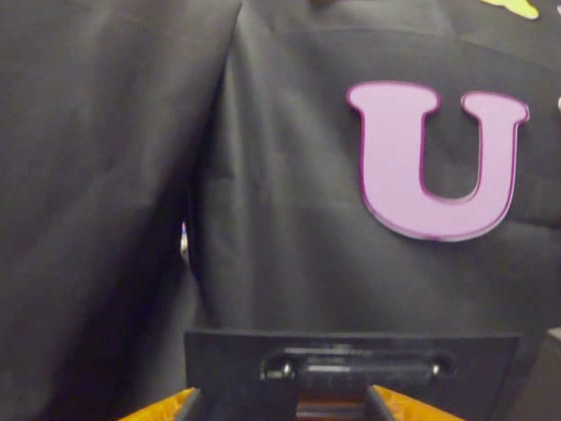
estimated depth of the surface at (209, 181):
0.483 m
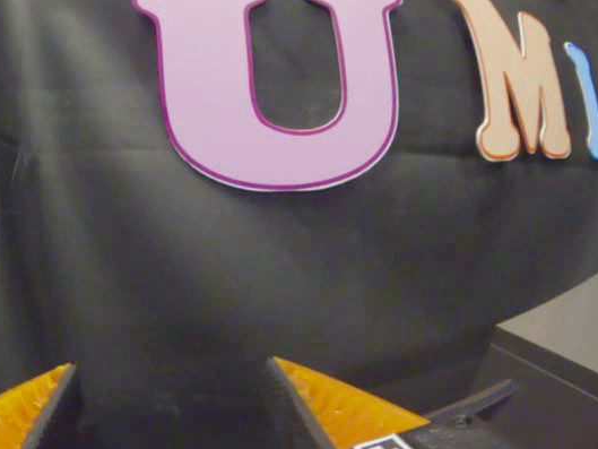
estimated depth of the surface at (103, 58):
0.335 m
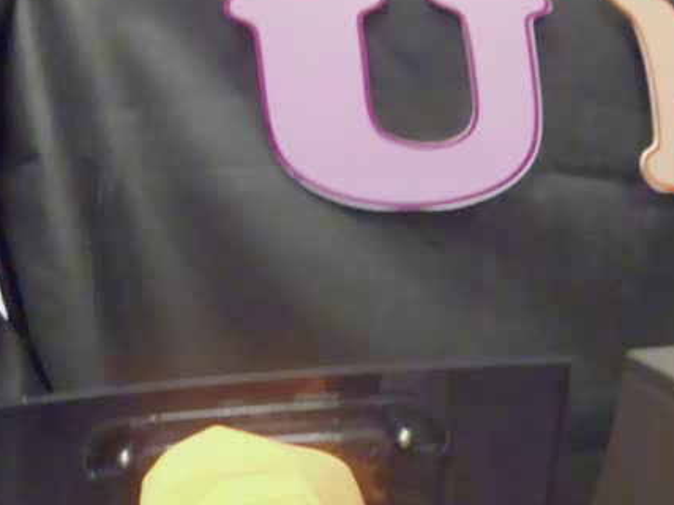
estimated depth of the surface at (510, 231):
0.515 m
